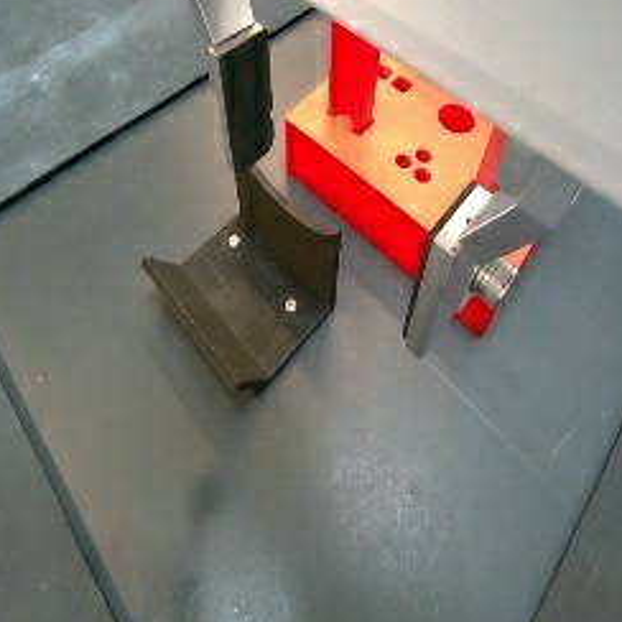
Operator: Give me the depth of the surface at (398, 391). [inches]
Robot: 12.3 in.
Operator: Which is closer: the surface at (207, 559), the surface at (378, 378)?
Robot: The surface at (207, 559).
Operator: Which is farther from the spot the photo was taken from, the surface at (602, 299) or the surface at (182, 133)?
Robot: The surface at (182, 133).
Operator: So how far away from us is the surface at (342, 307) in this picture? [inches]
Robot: 13.6 in.
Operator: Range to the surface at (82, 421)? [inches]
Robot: 11.8 in.
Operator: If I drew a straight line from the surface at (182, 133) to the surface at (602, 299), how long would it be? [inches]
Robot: 17.2 in.
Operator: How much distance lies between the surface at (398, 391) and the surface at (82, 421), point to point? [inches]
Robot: 9.6 in.
